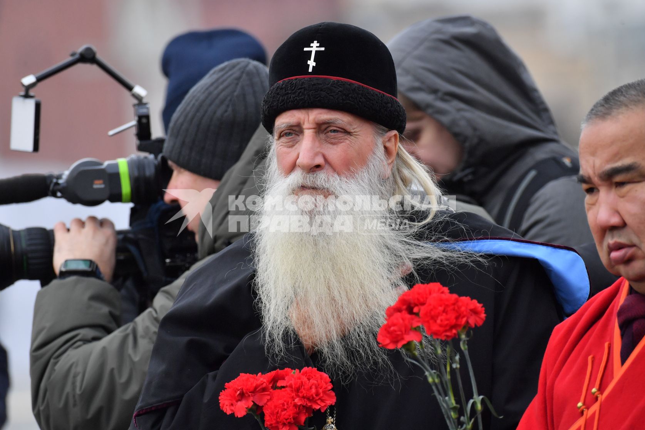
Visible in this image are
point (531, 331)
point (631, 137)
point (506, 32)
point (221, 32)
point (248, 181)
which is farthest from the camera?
point (506, 32)

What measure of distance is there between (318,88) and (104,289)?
1527 mm

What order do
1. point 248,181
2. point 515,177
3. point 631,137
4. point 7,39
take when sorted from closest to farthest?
point 631,137 < point 248,181 < point 515,177 < point 7,39

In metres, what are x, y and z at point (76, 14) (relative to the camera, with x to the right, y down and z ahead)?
(-5.57, -4.54, 39.52)

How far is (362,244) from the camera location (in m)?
5.11

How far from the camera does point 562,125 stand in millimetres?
36135

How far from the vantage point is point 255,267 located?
5.32m

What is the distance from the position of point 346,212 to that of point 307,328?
0.45 m

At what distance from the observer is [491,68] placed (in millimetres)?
7838

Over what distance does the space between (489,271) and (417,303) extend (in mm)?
1558

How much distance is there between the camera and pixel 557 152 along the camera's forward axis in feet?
23.5

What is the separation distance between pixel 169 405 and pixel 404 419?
702 millimetres

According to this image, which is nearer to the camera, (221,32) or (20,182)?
(20,182)

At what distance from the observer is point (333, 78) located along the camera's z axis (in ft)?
16.8

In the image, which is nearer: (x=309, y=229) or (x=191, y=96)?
(x=309, y=229)

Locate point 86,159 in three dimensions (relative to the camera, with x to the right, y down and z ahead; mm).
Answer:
(-899, -212, 6653)

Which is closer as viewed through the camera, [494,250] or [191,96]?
[494,250]

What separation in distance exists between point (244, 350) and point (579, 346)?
121 cm

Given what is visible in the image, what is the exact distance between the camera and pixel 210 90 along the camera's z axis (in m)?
6.89

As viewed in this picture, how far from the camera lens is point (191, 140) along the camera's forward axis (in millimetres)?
6699

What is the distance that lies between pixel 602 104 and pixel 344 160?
1.61 m

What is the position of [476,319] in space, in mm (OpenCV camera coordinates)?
(294, 200, 3339)

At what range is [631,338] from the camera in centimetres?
356
